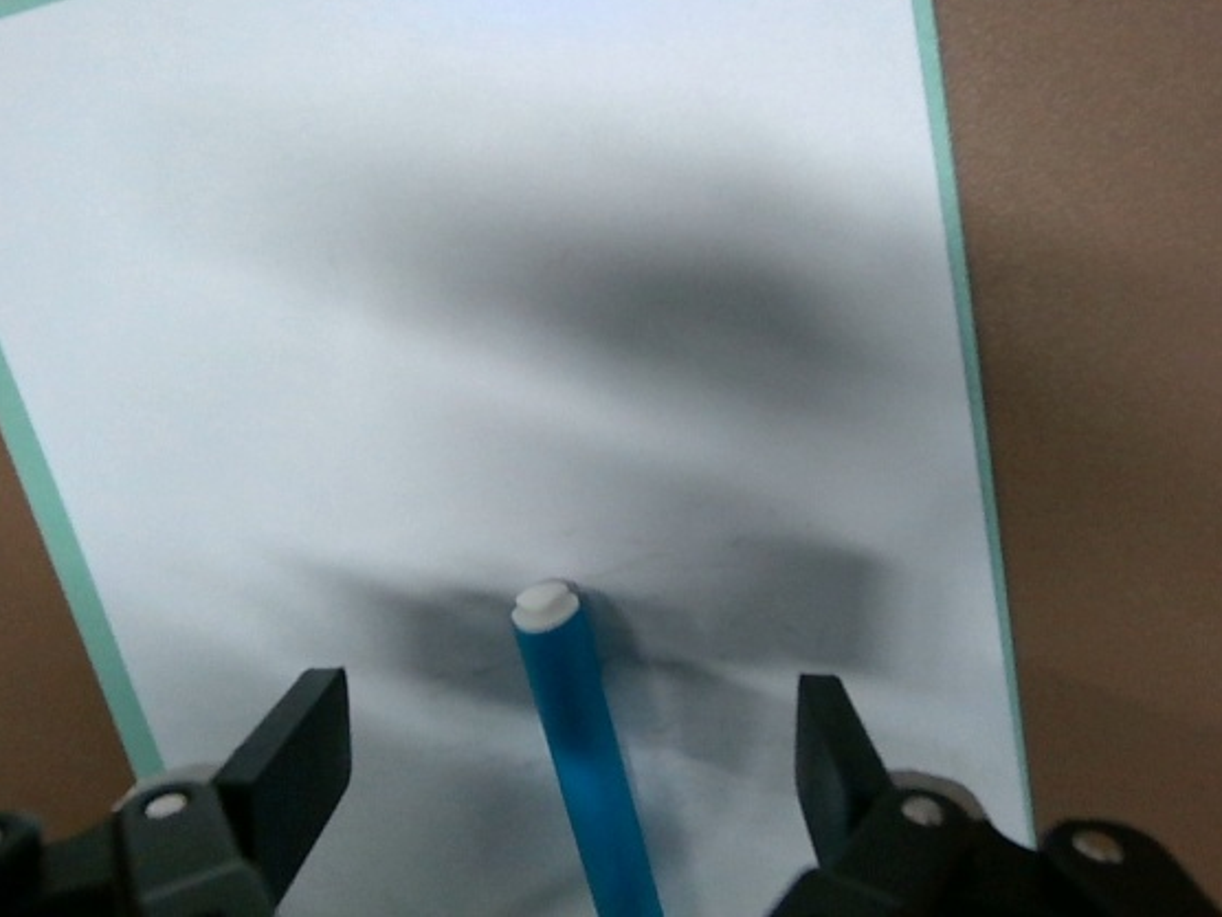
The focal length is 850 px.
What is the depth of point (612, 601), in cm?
19.5
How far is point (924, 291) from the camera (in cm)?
17.2
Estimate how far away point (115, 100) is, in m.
0.180
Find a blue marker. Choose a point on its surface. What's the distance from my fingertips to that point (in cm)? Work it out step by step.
Where the fingertips would meet: at (580, 702), depth ≈ 16.4 cm
Blue marker: at (559, 663), depth ≈ 18.4 cm
Ahead = object depth − fingertip depth = 18.4 − 16.4 = 2.0 cm
Right of the fingertips ≈ -0.6 cm
Down from the fingertips ≈ -0.1 cm
Total distance = √(ahead² + right² + down²) = √(2.0² + (-0.6)² + (-0.1)²) = 2.1 cm
